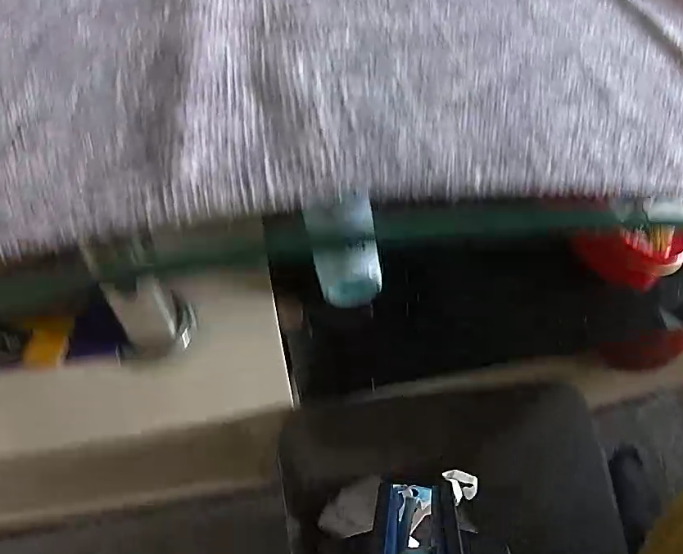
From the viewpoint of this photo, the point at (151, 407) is 27.0 cm away.
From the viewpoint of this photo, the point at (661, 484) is 47.5 cm away.
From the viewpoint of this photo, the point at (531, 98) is 19.1 cm away.
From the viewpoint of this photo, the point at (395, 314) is 33.1 cm away.
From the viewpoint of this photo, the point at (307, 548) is 22.7 cm away.
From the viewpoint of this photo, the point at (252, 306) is 31.4 cm away.
